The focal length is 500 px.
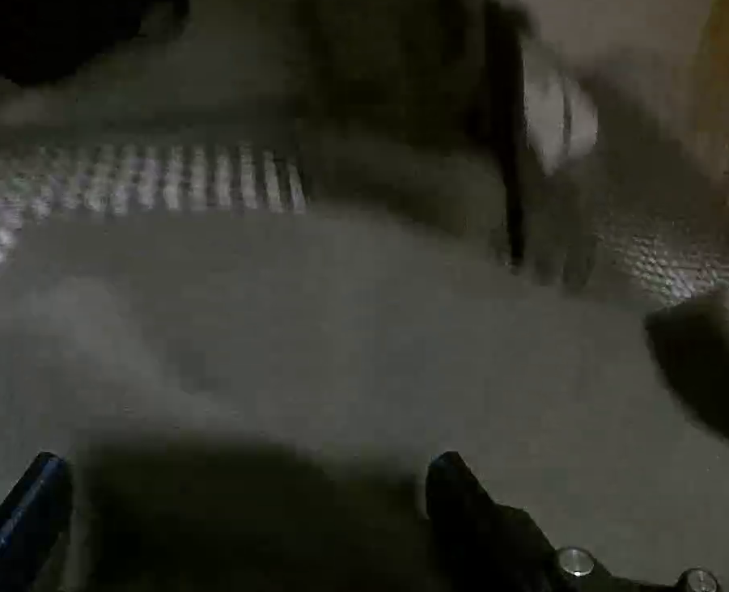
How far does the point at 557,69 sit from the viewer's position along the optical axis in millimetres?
482

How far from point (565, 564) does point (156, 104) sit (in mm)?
353

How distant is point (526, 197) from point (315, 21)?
201 mm

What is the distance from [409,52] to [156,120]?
0.631ft

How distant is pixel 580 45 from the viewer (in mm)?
1079

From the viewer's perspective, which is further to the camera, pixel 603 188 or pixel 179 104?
pixel 603 188

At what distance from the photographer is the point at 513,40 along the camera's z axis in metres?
0.398

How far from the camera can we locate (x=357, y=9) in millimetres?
348

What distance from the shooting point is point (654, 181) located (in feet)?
2.021

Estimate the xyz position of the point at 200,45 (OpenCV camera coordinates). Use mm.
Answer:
(-109, -184, 315)

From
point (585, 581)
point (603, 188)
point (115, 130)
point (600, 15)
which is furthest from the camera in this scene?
point (600, 15)

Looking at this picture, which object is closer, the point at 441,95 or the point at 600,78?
the point at 441,95

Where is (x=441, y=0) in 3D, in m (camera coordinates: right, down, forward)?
(0.080, -0.253, 0.375)

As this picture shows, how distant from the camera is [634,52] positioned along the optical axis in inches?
39.87

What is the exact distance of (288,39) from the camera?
34.0 cm

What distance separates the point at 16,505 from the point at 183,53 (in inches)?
12.91

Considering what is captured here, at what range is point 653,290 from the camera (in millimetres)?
380

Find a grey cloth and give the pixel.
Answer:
(258, 321)
